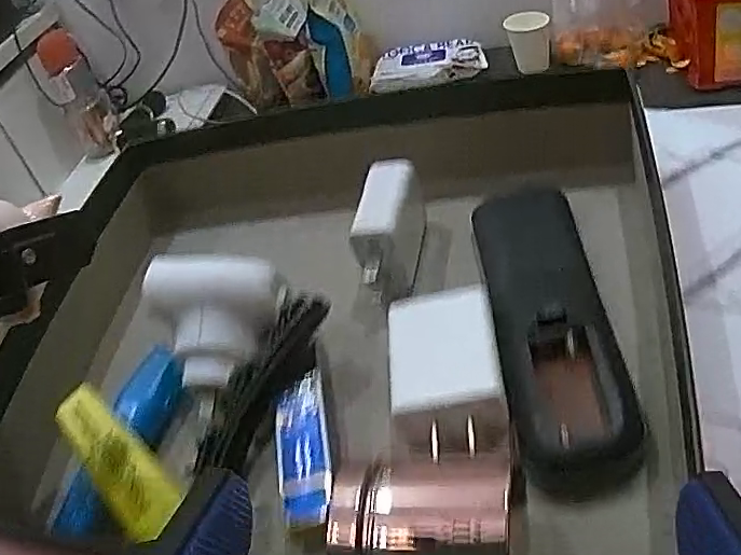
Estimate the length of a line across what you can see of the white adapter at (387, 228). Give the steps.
Physical span ≈ 6.2 cm
Edges: (378, 294), (397, 160)
Span in the image = √((397 − 378)² + (294 − 160)²) = 135 px
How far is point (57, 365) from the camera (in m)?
0.283
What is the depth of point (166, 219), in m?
0.369
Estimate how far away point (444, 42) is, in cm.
113.3
